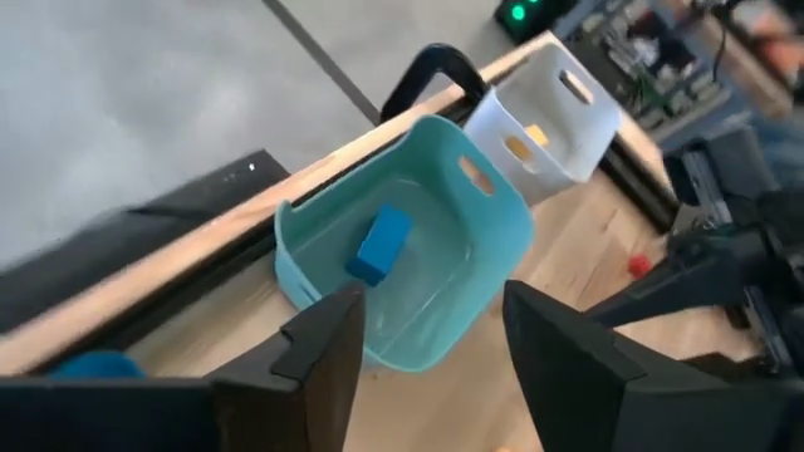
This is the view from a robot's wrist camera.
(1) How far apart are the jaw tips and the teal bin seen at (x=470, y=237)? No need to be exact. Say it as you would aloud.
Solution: Thirty centimetres
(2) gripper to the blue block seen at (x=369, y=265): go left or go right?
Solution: Left
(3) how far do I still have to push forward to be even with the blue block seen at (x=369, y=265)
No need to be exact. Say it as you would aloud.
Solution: Twenty centimetres
